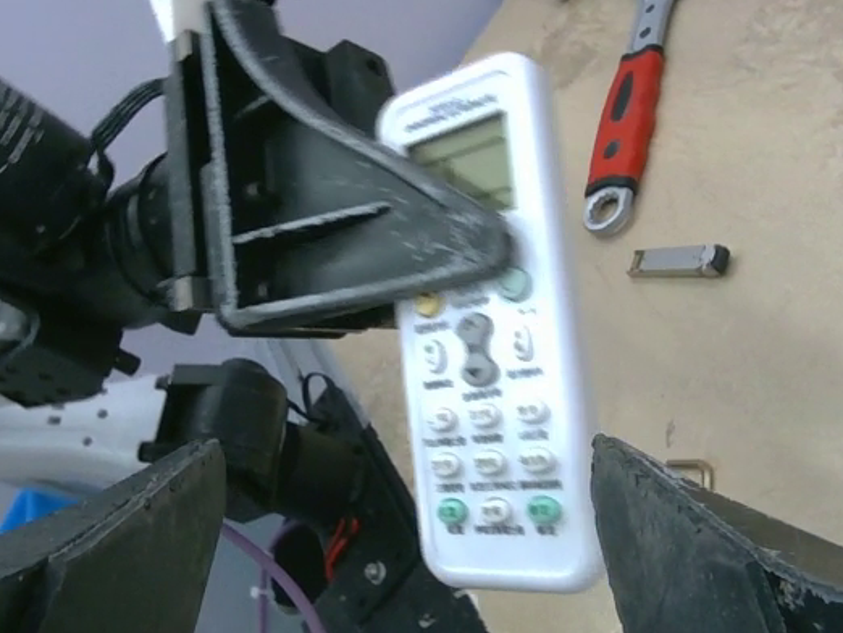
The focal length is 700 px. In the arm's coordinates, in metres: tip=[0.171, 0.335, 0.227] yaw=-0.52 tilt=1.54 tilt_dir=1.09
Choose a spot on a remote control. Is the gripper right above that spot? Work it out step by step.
Remote control: at (498, 396)
Going straight down, the gripper lands at: (506, 503)
Offset right in the image: about 0.009 m
Offset up in the image: about 0.021 m
Image right, in the arm's axes = (cos(yaw), sin(yaw)) = (cos(-0.52), sin(-0.52)) = (0.868, -0.497)
Image up, in the arm's axes = (-sin(yaw), cos(yaw)) = (0.497, 0.868)
Move = offset right * image right + offset up * image up = 0.009 * (0.868, -0.497) + 0.021 * (0.497, 0.868) = (0.018, 0.014) m
New position = tip + move = (0.171, 0.335) + (0.018, 0.014) = (0.189, 0.349) m
Distance to move = sqrt(0.018^2 + 0.014^2) = 0.023 m
Lined up (within 0.02 m)? 0.023 >= 0.02, so no
